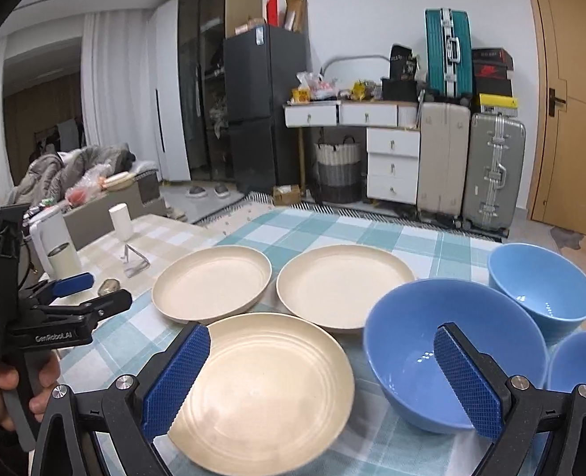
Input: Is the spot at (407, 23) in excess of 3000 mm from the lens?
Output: nope
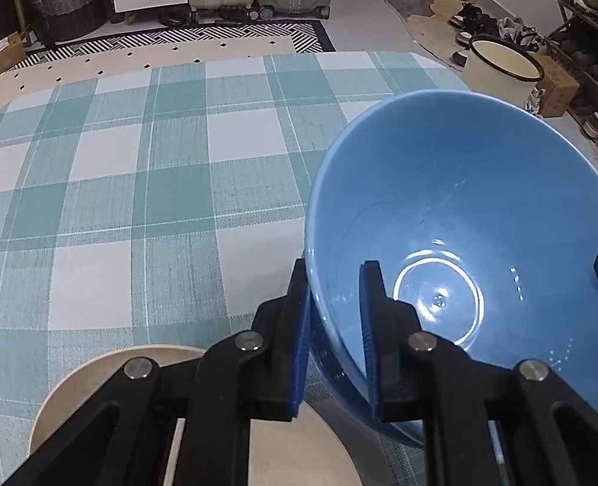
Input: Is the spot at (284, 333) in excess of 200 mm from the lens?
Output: nope
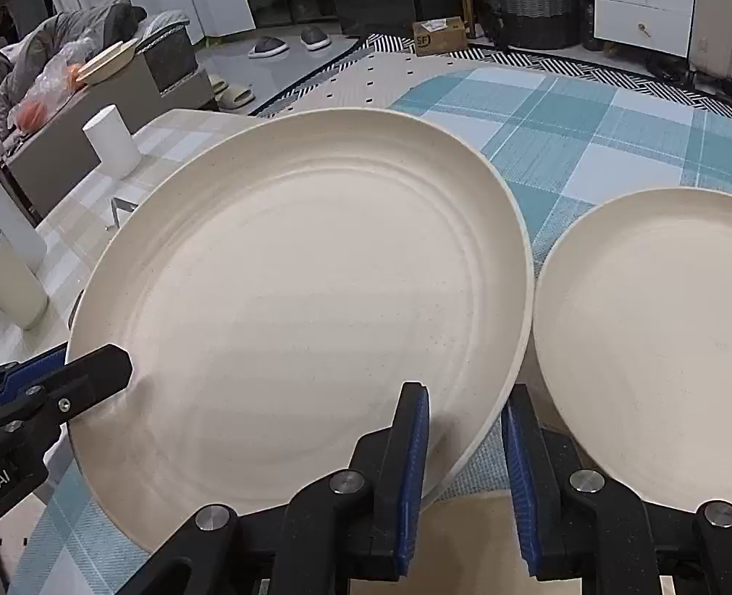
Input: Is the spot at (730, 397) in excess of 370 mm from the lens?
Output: nope
